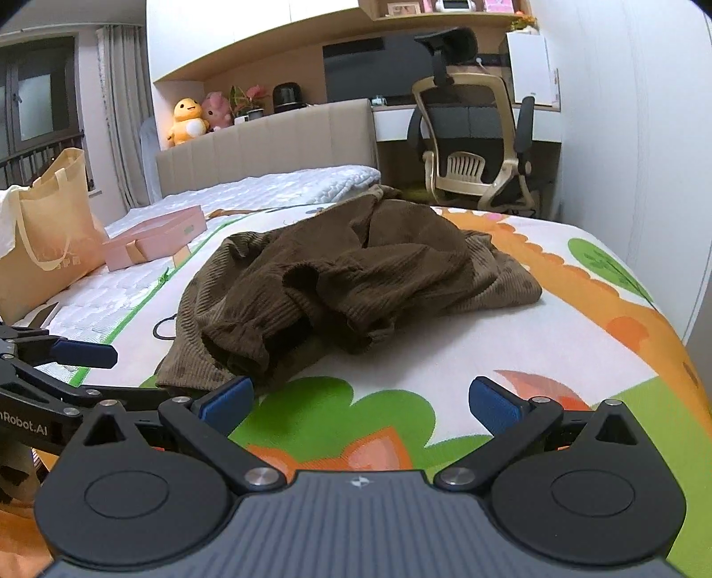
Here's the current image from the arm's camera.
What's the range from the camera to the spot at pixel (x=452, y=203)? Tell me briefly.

Looking through the camera, the spot at pixel (x=452, y=203) is about 50.3 inches away.

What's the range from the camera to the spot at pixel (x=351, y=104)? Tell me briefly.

Looking through the camera, the spot at pixel (x=351, y=104) is about 50.6 inches away.

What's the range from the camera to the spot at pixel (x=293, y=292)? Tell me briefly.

Looking through the camera, the spot at pixel (x=293, y=292) is about 9.0 inches away.

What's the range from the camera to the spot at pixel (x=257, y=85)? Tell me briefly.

Looking through the camera, the spot at pixel (x=257, y=85) is about 68.7 inches away.

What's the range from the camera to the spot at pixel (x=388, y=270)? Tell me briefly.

Looking through the camera, the spot at pixel (x=388, y=270) is about 9.8 inches away.

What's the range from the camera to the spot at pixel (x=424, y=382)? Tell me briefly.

Looking through the camera, the spot at pixel (x=424, y=382) is about 9.2 inches away.

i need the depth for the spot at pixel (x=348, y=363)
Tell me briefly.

The spot at pixel (x=348, y=363) appears at a camera distance of 10.3 inches.

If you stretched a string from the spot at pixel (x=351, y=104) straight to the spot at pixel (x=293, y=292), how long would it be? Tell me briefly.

Between the spot at pixel (x=351, y=104) and the spot at pixel (x=293, y=292), the distance is 54.0 inches.

